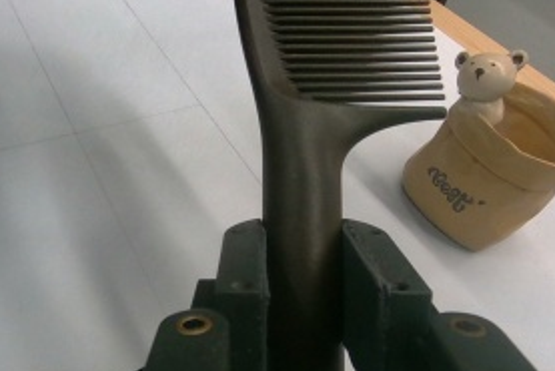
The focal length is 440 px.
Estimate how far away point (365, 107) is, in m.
0.087
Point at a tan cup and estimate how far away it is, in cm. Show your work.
Position in the image: (487, 171)
Edge pixels: (433, 223), (554, 103)
Apparent size = √((554 − 433)² + (223 − 103)²) = 170 px
True size ≈ 9.7 cm
Depth = focal length × true size ÷ apparent size = 440 × 9.7 ÷ 170 = 25.1 cm
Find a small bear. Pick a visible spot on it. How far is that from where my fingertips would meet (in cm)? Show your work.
Where the fingertips would meet: at (296, 261), depth ≈ 11.2 cm
Small bear: at (487, 69), depth ≈ 22.0 cm
Forward = object depth − fingertip depth = 22.0 − 11.2 = 10.8 cm
Right of the fingertips ≈ 10.6 cm
Down from the fingertips ≈ -9.1 cm
Total distance = √(forward² + right² + down²) = √(10.8² + 10.6² + (-9.1)²) = 17.7 cm
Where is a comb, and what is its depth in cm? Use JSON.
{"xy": [341, 51], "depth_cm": 9.0}
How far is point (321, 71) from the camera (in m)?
0.089
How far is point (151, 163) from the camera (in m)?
0.282
